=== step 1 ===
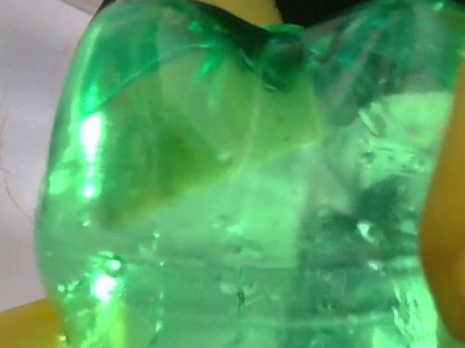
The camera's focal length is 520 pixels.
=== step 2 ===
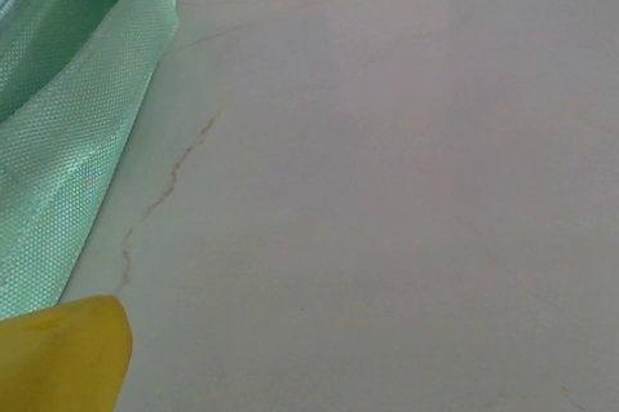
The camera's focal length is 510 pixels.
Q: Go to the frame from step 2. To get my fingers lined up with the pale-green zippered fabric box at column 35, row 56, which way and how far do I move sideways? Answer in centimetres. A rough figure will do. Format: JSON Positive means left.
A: {"left_cm": 12}
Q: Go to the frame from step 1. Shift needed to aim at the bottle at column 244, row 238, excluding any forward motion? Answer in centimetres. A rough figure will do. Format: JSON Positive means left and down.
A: {"left_cm": 0, "down_cm": -3}
